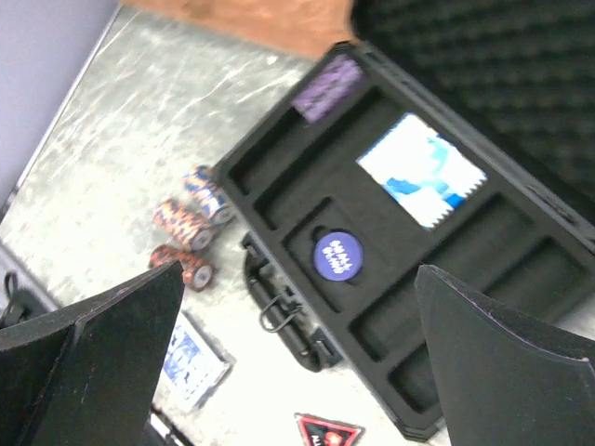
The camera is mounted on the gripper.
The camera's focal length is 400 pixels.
> Work out which of the surface at (211, 164) and the surface at (10, 183) is closer to the camera.
The surface at (211, 164)
> Estimate how far from the lens the surface at (290, 139) is. Answer in millimeters.
~441 mm
> Range to the surface at (127, 145)? Answer in millimeters.
~589 mm
> What's the camera depth reading for the surface at (254, 225)? Answer in millimeters.
~412 mm
> How far apart are the surface at (510, 277) and the surface at (10, 183) in real space, point to point? Answer in millimeters.
~792 mm
> How far is the surface at (62, 45) from me, looking through this camera? Answer in millimeters.
~677 mm
